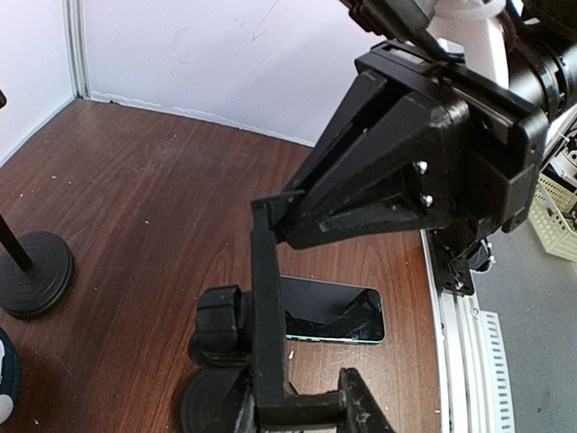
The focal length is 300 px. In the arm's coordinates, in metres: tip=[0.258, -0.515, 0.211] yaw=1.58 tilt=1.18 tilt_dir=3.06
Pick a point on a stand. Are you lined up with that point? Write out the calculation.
Stand: at (37, 262)
Going straight down, the gripper lands at: (252, 425)
Offset right in the picture ≈ -0.262 m
Offset up in the picture ≈ 0.115 m
Picture right, in the arm's axes = (cos(yaw), sin(yaw)) = (cos(1.58), sin(1.58)) = (-0.009, 1.000)
Picture up, in the arm's axes = (-sin(yaw), cos(yaw)) = (-1.000, -0.009)
Move = offset right * picture right + offset up * picture up = -0.262 * (-0.009, 1.000) + 0.115 * (-1.000, -0.009) = (-0.113, -0.263) m
New position = tip + move = (0.258, -0.515) + (-0.113, -0.263) = (0.145, -0.778) m
Distance to move = sqrt((-0.113)^2 + (-0.263)^2) = 0.286 m
Lined up (within 0.02 m)? 0.286 >= 0.02, so no
